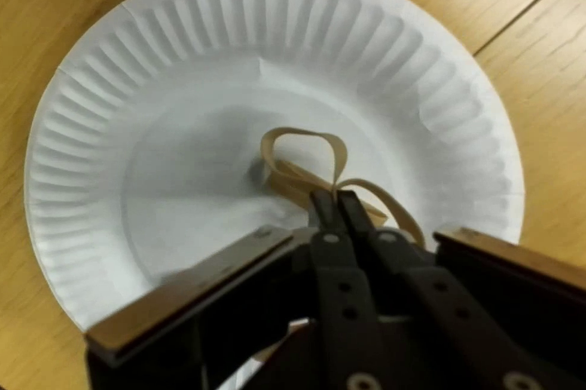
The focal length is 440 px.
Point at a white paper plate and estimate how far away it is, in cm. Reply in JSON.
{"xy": [252, 47], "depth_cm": 18.5}
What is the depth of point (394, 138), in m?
0.19
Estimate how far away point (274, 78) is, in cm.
19.0
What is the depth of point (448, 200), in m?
0.20
